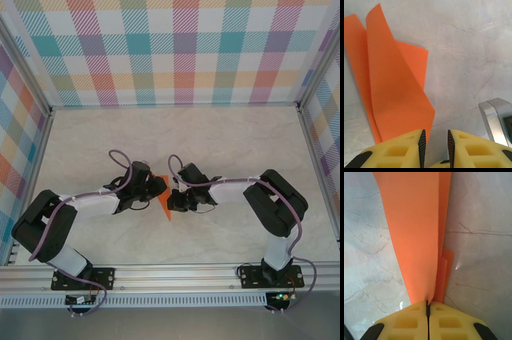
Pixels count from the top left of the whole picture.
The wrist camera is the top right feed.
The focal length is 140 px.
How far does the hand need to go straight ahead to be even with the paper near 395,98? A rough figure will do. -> 3 centimeters
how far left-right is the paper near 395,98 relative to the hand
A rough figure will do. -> left by 3 centimeters
